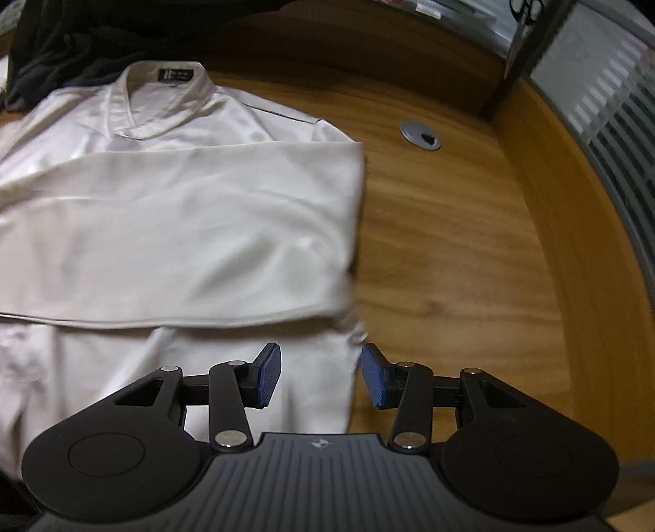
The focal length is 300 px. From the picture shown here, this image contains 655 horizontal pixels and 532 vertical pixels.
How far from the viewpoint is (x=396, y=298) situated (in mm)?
234

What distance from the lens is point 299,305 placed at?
0.18 metres

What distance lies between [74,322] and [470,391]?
219mm

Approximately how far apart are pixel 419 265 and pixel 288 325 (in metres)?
0.13

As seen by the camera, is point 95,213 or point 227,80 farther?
point 227,80

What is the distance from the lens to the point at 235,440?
0.172 feet

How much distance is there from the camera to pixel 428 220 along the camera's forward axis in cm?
28.1

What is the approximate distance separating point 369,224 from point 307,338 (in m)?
0.12

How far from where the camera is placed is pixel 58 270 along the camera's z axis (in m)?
0.16

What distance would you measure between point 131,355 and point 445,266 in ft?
0.84

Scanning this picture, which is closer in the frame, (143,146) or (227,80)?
(143,146)

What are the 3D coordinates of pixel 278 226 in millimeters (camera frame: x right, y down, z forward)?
(-30, -36, 218)

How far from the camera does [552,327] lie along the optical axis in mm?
259

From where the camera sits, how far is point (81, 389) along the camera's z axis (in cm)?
14.2

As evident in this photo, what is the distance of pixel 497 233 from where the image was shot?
0.971 feet

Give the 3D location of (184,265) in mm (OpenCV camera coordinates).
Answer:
(-88, -7, 187)

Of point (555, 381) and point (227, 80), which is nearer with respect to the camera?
point (555, 381)

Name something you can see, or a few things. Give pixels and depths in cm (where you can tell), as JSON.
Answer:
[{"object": "dark post", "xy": [520, 53], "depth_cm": 28.8}, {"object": "wooden bench", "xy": [471, 246], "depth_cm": 27.7}, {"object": "round metal cable grommet", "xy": [421, 136]}]
